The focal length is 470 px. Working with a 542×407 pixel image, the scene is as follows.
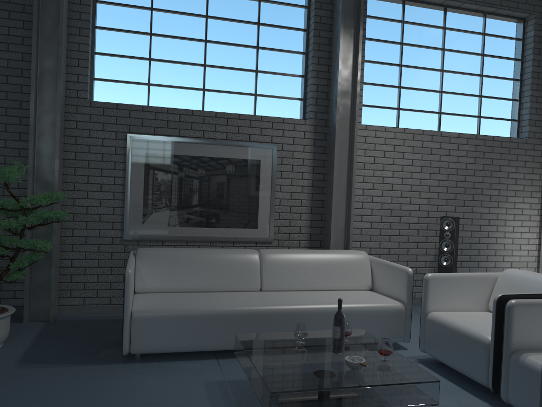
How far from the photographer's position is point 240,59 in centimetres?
495

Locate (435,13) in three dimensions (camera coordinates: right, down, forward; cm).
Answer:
(194, -223, 552)

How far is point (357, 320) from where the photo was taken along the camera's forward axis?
3.65 m

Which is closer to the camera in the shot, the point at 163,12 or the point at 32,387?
the point at 32,387

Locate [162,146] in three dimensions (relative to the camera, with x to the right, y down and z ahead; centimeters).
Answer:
(-105, -56, 457)

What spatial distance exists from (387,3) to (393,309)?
3.53 meters

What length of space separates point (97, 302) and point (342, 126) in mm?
2966

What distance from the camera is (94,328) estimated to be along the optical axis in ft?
13.1

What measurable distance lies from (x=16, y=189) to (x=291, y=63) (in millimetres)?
3004

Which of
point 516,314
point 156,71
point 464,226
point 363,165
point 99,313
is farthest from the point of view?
point 464,226

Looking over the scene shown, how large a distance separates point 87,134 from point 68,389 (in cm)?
243

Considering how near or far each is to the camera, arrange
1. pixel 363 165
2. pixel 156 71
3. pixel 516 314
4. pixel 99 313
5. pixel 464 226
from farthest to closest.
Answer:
pixel 464 226 → pixel 363 165 → pixel 156 71 → pixel 99 313 → pixel 516 314

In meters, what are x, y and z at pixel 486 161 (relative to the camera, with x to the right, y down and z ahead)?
(2.55, -0.49, 5.54)

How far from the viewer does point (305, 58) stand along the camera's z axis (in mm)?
5083

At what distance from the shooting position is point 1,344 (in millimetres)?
3438

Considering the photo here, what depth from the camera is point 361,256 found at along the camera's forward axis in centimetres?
437

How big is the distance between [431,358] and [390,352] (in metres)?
1.20

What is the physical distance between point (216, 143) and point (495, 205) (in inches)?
134

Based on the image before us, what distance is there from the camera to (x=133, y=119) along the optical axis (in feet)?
14.8

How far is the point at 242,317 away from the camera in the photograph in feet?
11.2

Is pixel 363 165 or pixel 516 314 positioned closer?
pixel 516 314

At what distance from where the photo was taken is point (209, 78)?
487 cm

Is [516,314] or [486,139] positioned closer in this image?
[516,314]
